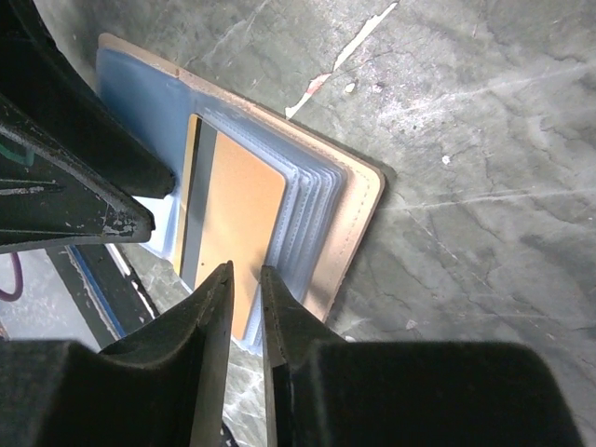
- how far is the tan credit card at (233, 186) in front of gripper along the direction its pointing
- 2.7 cm
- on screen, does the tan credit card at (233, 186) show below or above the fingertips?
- above
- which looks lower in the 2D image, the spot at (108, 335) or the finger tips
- the spot at (108, 335)
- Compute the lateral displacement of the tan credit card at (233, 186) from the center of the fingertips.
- 0.5 cm to the left
